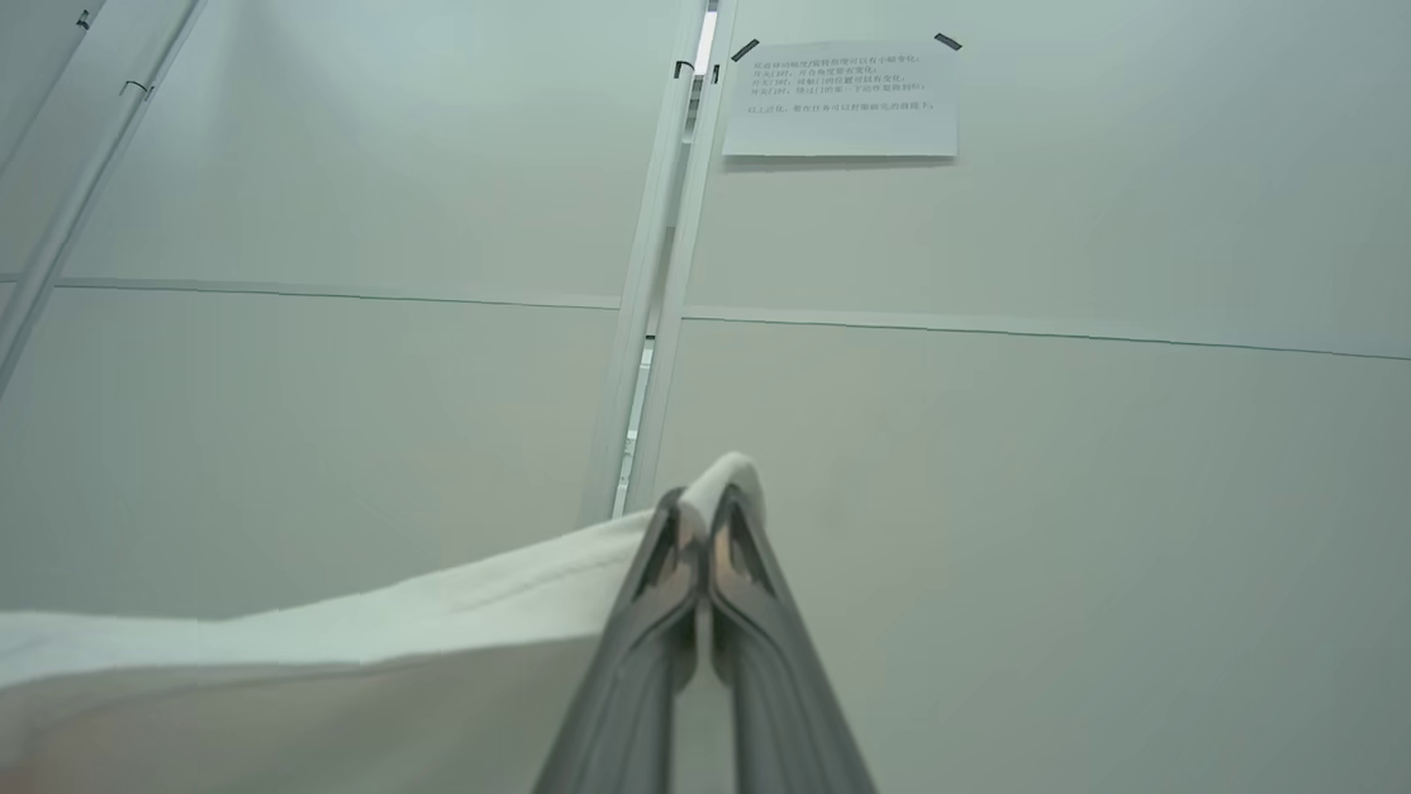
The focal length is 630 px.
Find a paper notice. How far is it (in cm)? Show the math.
Location: (842, 99)
Opposite edges: (725, 98), (955, 98)
Size in pixels = 955 − 725 = 230 px
Actual size ≈ 33.6 cm
Depth = focal length × actual size / size in pixels = 630 × 33.6 / 230 = 92.0 cm
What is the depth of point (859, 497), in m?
0.718
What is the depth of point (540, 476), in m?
0.796
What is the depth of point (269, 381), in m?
0.902
